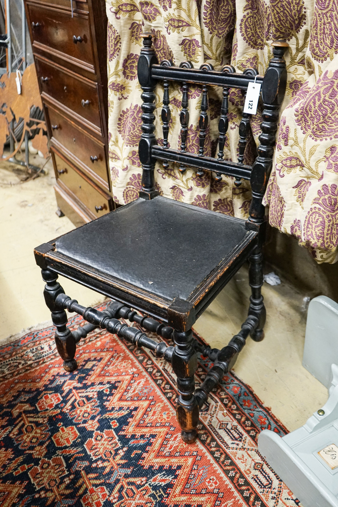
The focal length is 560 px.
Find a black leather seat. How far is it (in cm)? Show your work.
Location: (158, 246)
Edges: (56, 248), (255, 243)
Apparent size = √((255 - 56)² + (248 - 243)²) = 199 px
True size ≈ 51.7 cm
Distance from the camera = focal length × true size / apparent size = 560 × 51.7 / 199 = 145.5 cm
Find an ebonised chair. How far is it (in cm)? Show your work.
Location: (171, 240)
Edges: (183, 437), (274, 42)
Apparent size = √((274 - 183)² + (437 - 42)²) = 405 px
True size ≈ 106.0 cm
Distance from the camera = focal length × true size / apparent size = 560 × 106.0 / 405 = 146.6 cm
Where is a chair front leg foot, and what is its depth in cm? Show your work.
Location: (185, 385)
Edges: (182, 331), (189, 443)
Apparent size = √((189 - 182)² + (443 - 331)²) = 112 px
True size ≈ 26.9 cm
Distance from the camera = focal length × true size / apparent size = 560 × 26.9 / 112 = 134.5 cm
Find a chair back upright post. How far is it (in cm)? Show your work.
Location: (268, 129)
Edges: (254, 221), (280, 40)
Apparent size = √((280 - 254)² + (221 - 40)²) = 183 px
True size ≈ 45.4 cm
Distance from the camera = focal length × true size / apparent size = 560 × 45.4 / 183 = 138.9 cm
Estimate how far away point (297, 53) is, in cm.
133.0
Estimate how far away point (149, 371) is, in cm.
167.1
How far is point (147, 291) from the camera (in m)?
1.30
